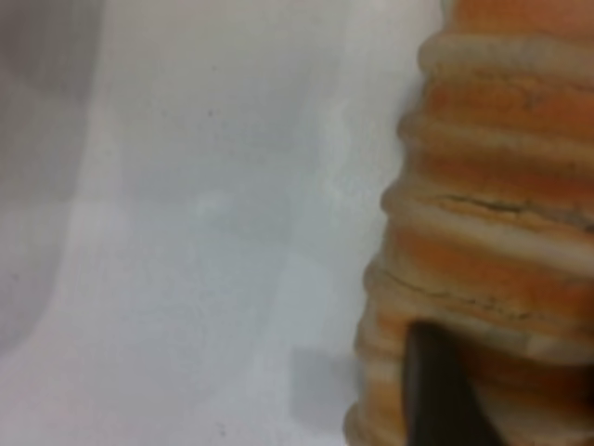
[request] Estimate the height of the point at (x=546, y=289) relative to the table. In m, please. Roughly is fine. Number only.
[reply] 0.05
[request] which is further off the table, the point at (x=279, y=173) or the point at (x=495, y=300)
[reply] point at (x=495, y=300)
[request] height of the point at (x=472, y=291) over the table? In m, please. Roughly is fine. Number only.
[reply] 0.04
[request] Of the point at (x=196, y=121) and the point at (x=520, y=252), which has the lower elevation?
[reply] point at (x=196, y=121)
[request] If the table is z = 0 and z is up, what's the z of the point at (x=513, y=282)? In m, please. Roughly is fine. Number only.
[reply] 0.05
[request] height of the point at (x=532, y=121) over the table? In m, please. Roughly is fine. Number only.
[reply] 0.04
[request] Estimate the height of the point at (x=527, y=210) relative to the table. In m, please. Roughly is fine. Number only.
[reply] 0.05
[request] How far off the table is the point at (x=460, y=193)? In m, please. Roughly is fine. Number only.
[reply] 0.04
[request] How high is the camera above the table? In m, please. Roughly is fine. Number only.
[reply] 0.16
